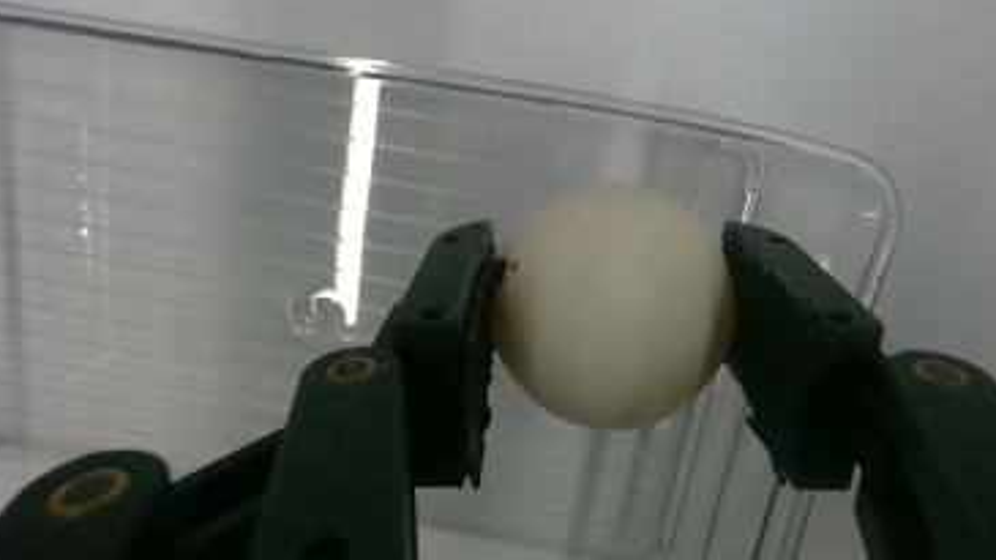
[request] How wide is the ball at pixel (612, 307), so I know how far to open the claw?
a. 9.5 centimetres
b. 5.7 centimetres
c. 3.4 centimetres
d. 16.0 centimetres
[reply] c
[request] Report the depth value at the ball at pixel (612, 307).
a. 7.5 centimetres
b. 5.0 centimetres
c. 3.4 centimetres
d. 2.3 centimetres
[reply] a
